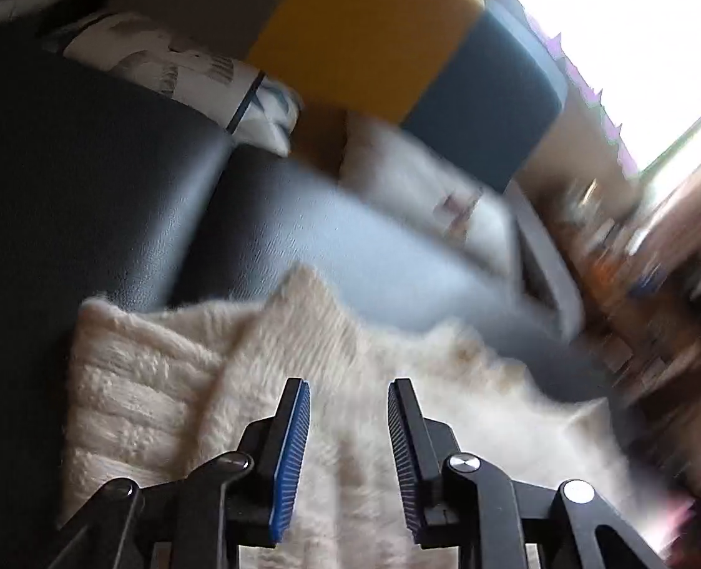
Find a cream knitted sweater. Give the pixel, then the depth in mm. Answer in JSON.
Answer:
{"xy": [158, 399], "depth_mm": 148}

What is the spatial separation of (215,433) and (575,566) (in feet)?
0.462

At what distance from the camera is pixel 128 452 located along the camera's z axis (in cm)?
12.7

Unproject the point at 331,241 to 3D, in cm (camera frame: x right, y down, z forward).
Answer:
(-1.6, -3.6, 32.1)

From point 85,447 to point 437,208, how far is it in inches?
28.23

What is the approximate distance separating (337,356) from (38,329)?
0.166 meters

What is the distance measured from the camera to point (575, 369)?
1.688 feet

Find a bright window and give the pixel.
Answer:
(639, 19)

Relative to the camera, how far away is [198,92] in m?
0.496

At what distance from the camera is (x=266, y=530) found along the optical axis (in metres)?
0.064

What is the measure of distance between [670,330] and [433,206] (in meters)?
1.729

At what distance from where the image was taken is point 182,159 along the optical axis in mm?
269

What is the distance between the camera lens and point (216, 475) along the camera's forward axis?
2.81 inches

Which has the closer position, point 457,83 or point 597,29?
point 457,83

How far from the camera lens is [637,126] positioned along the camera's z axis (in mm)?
1186

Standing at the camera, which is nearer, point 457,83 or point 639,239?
point 457,83

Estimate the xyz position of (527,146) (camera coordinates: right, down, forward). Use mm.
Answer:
(472, -370, 908)

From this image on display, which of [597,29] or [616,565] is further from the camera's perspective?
[597,29]

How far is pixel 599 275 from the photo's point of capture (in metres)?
1.129
